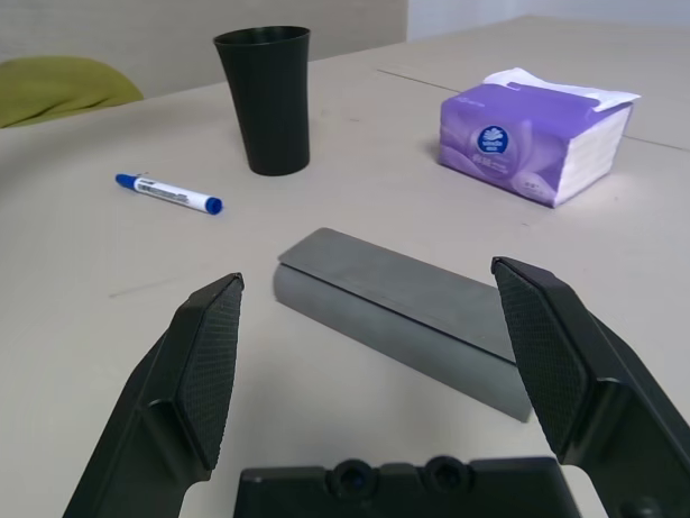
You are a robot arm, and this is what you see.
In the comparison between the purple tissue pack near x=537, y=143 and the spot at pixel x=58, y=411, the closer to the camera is the spot at pixel x=58, y=411.
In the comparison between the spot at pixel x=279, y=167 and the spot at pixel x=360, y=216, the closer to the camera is the spot at pixel x=360, y=216.
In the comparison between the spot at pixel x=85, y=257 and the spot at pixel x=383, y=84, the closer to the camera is the spot at pixel x=85, y=257.
